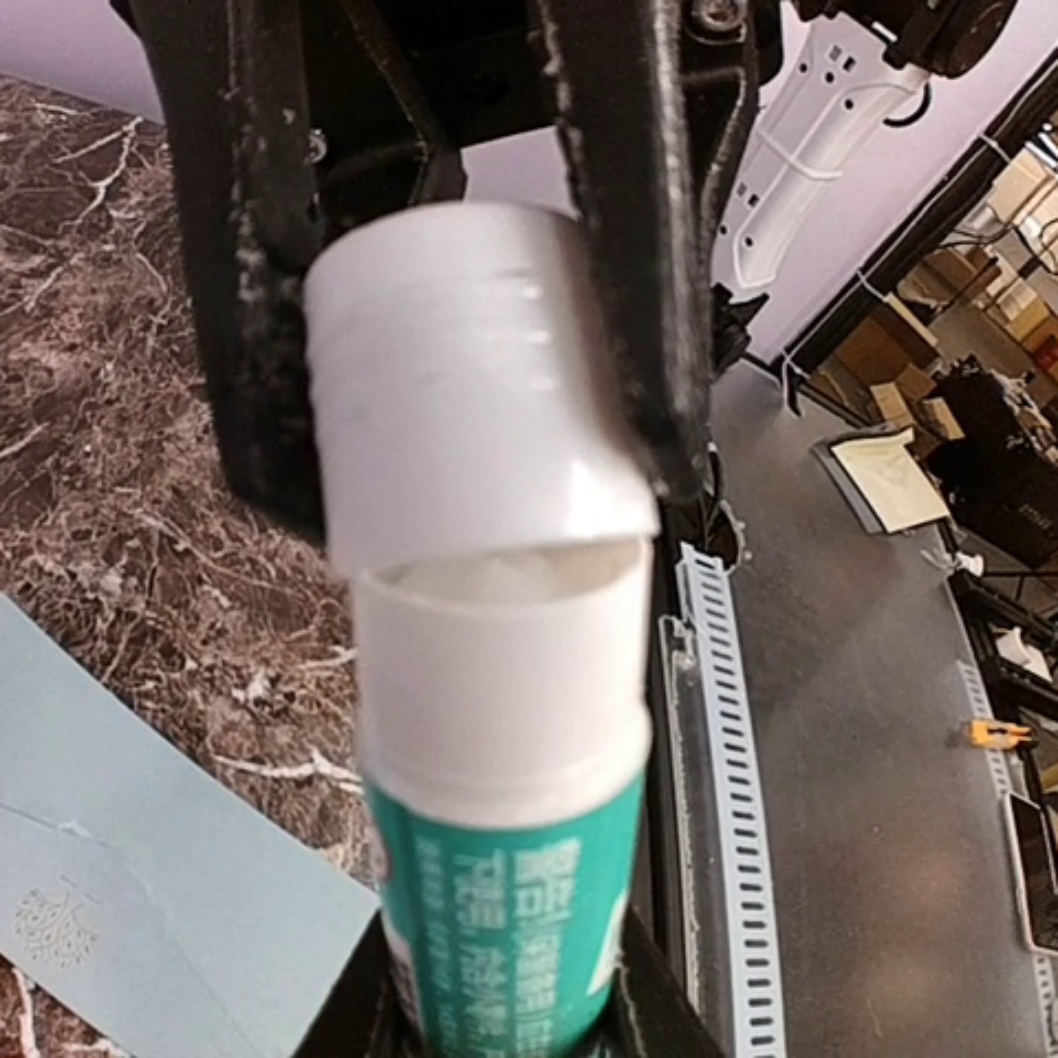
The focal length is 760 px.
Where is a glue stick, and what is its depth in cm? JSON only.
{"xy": [488, 497], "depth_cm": 4.4}
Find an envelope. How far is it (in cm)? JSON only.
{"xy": [199, 935], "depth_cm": 23.7}
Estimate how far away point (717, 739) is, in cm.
42.2
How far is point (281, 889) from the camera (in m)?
0.264
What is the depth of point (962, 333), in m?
3.612
